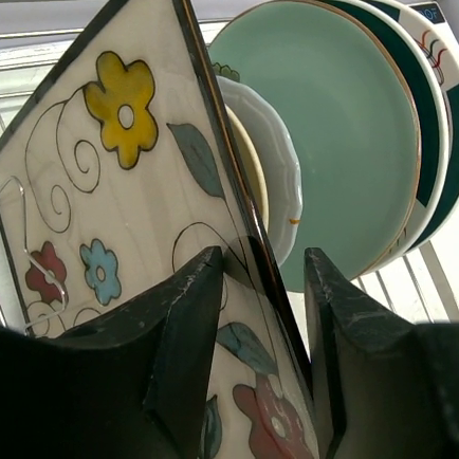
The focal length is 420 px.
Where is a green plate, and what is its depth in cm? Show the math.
Pixel: (332, 83)
Edge pixels: (286, 0), (372, 264)
Size in the image = sqrt((372 - 286)^2 + (264 - 0)^2) = 278 px
Real size ≈ 17.5 cm
Distance from the camera = focal length * real size / size in the image = 420 * 17.5 / 278 = 26.4 cm
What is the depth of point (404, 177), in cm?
23.9
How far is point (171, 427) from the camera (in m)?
0.078
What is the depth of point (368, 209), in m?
0.258
